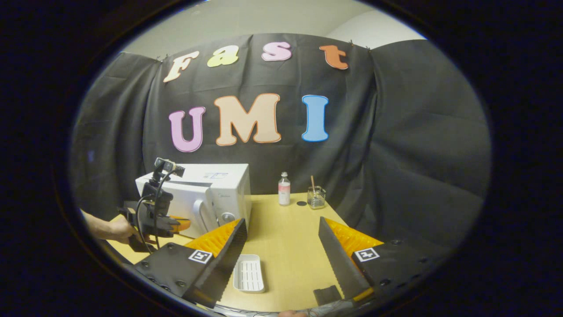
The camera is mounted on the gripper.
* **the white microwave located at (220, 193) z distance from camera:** 359 mm.
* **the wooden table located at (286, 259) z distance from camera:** 337 mm.
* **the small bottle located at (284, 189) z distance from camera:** 692 mm.
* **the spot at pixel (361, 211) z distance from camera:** 865 mm.
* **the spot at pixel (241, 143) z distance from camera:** 762 mm.
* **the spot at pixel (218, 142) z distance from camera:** 751 mm.
